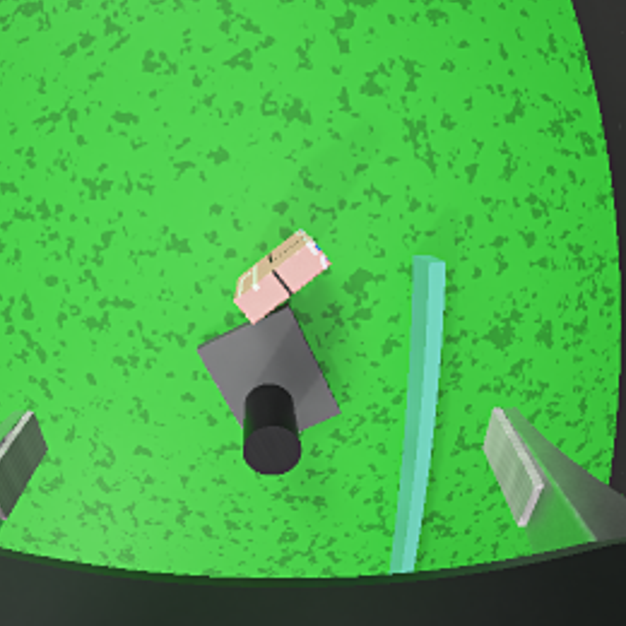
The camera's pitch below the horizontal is 73 deg.
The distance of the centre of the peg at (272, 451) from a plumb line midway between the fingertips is 68 mm.
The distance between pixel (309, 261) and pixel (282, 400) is 81 mm.
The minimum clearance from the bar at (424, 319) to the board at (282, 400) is 42 mm.
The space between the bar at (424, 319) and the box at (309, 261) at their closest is 54 mm.
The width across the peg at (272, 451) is 28 mm.
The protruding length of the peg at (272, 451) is 48 mm.
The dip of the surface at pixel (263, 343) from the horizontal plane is 0 deg.
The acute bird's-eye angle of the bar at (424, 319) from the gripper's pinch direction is 89 deg.
